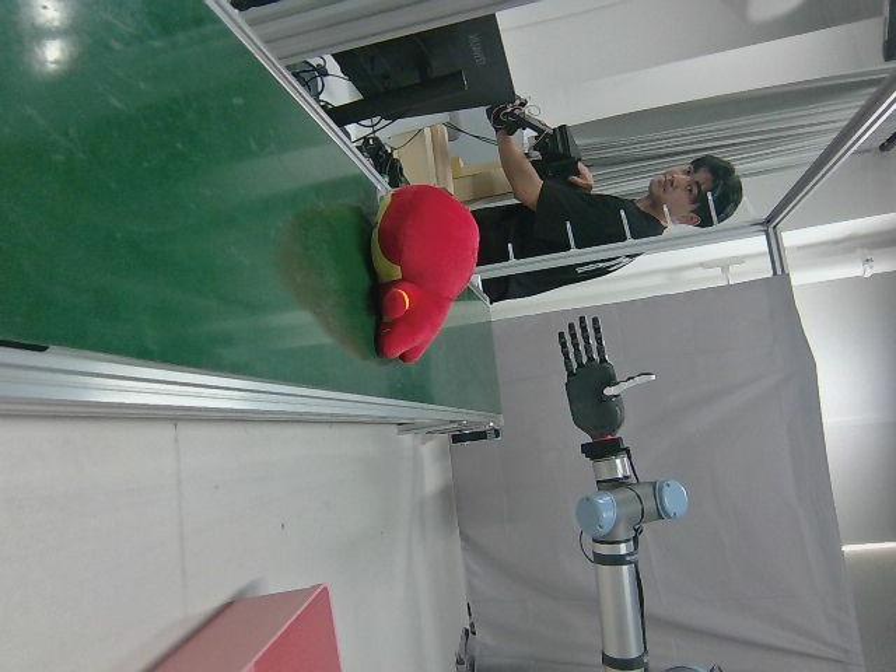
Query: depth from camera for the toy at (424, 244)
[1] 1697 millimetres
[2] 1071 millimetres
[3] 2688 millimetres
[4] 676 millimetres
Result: 4
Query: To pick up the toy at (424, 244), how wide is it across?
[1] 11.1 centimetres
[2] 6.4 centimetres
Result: 1
